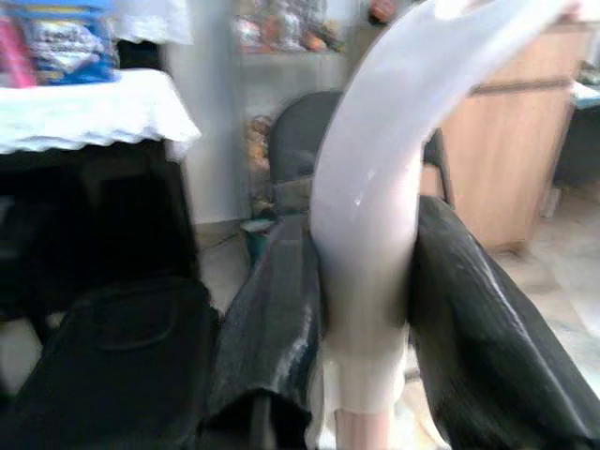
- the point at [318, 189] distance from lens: 76 mm
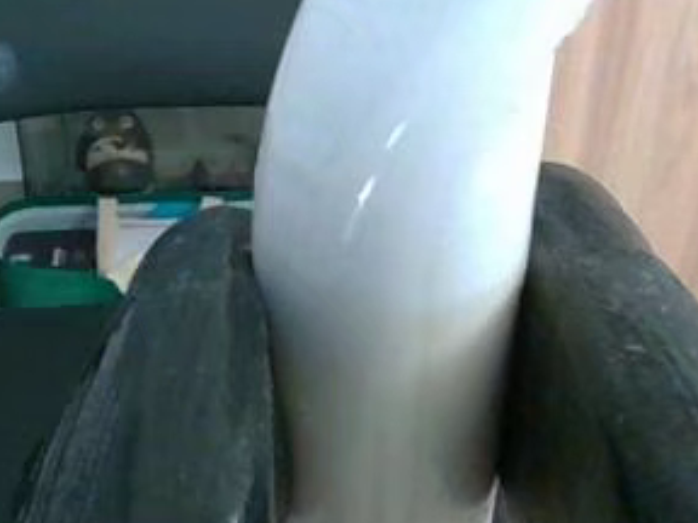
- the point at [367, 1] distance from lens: 69 mm
